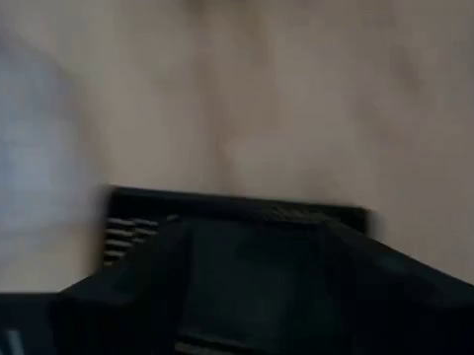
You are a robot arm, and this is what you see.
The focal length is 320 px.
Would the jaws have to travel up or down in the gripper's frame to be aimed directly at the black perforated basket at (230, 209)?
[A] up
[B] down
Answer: B
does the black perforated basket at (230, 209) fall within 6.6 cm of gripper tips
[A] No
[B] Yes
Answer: A
